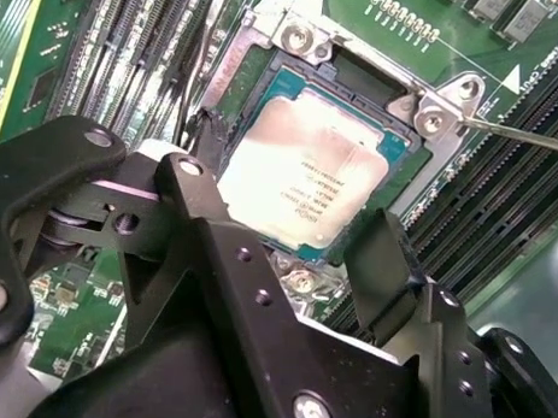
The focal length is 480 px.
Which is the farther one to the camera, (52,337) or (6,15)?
(52,337)

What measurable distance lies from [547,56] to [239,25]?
3.46 inches

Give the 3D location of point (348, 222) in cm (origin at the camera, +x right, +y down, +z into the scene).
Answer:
(2.3, 0.5, 16.3)

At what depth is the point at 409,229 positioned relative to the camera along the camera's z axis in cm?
16.6

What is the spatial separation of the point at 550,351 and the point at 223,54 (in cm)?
13.8

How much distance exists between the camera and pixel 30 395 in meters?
0.063

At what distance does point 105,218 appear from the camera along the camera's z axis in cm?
10.6

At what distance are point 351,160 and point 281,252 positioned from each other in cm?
4.2

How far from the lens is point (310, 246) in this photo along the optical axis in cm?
16.4

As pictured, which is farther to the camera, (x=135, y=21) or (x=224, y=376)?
(x=135, y=21)

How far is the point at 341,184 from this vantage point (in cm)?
15.0

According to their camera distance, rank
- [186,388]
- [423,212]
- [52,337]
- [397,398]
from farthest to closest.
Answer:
[52,337] > [423,212] > [397,398] > [186,388]

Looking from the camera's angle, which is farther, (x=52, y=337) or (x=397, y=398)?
(x=52, y=337)

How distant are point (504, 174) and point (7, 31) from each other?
0.157 meters

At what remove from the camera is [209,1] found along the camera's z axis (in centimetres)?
12.9

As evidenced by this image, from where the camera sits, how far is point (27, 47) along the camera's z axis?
104mm

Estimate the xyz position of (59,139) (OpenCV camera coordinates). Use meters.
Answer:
(-0.046, -0.015, 0.097)

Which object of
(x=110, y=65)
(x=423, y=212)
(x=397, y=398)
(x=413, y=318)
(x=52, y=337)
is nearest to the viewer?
(x=397, y=398)

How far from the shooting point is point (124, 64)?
0.136 meters

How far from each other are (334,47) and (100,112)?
0.072 m

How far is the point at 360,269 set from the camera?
0.150 meters

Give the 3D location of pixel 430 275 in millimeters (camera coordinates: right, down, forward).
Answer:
(55, 24, 176)
